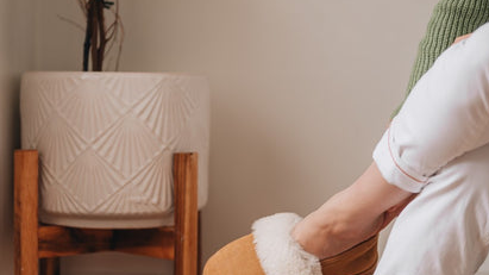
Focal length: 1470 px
The white ceramic planter seen at (x=113, y=143) has a width of 0.30 m.
Between the wooden plant stand seen at (x=83, y=241) and the tan sheepskin slipper seen at (x=281, y=267), the nearer to the camera turns out to be the tan sheepskin slipper.
In the real scene, the wooden plant stand seen at (x=83, y=241) and the white ceramic planter seen at (x=113, y=143) are separated by 0.21 m, point to point.
The estimated depth of the white ceramic planter seen at (x=113, y=143) from the camera is 2.35 m.
